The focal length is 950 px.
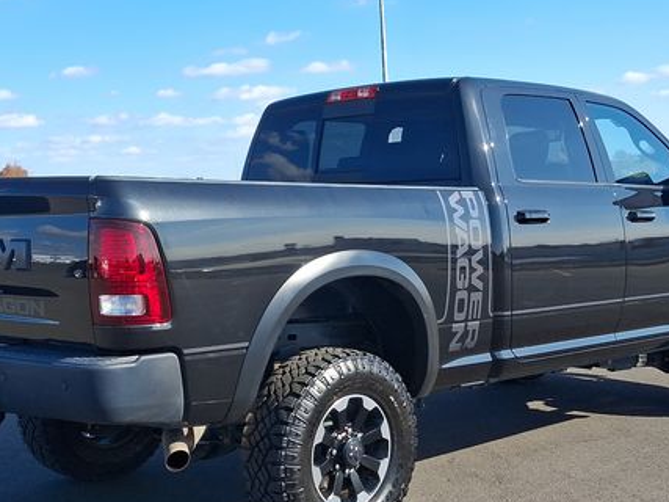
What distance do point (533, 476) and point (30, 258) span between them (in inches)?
112

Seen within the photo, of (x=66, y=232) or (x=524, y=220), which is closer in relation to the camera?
(x=66, y=232)

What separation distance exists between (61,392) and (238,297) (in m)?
0.72

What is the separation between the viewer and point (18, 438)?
612cm

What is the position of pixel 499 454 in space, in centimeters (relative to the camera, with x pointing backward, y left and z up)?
(-542, -94, -116)

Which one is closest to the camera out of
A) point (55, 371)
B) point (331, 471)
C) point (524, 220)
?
point (55, 371)

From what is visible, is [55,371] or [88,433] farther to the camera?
[88,433]

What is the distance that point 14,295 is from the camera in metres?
3.64

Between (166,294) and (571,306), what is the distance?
7.99 feet

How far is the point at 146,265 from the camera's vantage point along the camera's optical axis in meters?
3.30

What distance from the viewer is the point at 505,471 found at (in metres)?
5.05

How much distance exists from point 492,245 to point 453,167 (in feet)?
1.58

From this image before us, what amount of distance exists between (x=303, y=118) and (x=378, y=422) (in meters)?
2.23

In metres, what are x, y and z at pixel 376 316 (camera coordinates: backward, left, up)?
(-4.42, -0.20, -0.30)

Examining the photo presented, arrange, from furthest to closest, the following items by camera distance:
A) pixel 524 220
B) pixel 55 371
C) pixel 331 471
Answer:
pixel 524 220, pixel 331 471, pixel 55 371

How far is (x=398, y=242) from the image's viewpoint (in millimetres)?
4091

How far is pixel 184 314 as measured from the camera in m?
3.39

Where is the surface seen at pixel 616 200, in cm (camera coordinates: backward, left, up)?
(-523, -155, 28)

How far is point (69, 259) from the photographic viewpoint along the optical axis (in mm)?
3390

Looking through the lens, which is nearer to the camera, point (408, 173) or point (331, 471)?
point (331, 471)

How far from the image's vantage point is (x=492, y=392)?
7284 mm

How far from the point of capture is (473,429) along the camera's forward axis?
6076 mm

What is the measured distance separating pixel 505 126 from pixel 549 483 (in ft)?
6.01
